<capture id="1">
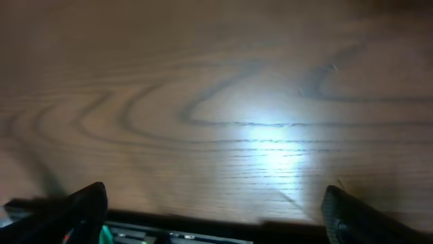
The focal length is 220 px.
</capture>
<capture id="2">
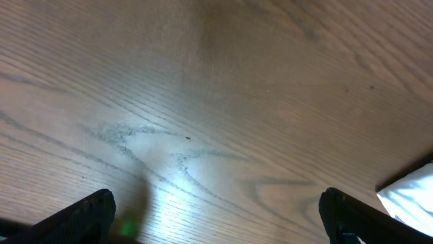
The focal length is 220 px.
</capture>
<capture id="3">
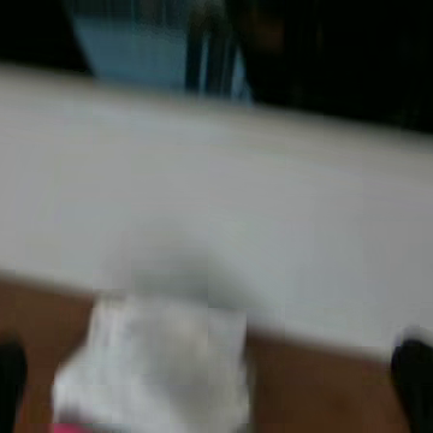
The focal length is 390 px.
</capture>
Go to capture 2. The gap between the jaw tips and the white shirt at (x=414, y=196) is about 40.5 centimetres.
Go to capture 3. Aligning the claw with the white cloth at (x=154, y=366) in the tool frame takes 6.9 centimetres to the left and 30.1 centimetres down.
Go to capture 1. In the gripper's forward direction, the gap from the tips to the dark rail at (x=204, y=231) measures 14.1 centimetres.
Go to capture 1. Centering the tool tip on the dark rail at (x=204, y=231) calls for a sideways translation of 1.6 centimetres to the left.
